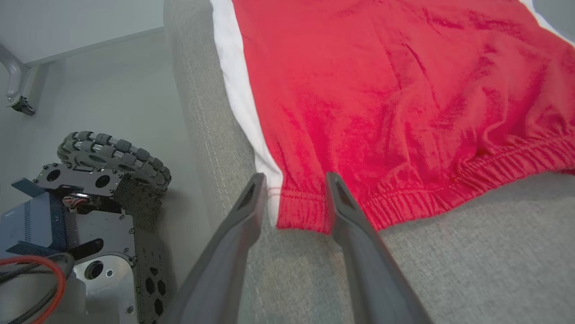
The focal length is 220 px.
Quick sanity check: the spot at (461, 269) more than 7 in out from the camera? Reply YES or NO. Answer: NO.
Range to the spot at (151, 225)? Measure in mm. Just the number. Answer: 454
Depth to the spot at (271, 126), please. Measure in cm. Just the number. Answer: 15.9
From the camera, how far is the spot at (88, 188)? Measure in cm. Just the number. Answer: 36.0
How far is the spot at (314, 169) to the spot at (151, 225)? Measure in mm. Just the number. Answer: 453
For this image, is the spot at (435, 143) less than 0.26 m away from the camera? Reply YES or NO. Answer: YES.
